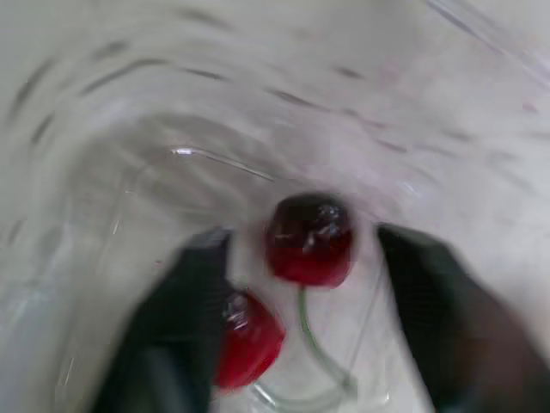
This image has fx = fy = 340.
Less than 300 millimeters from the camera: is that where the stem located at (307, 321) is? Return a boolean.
true
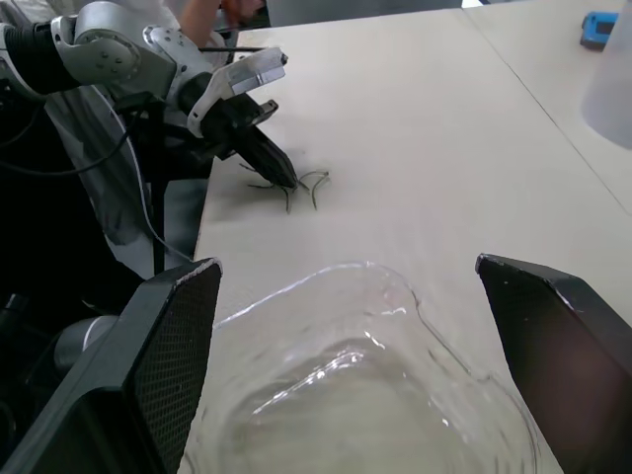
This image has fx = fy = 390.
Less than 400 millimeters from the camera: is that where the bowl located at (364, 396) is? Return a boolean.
true
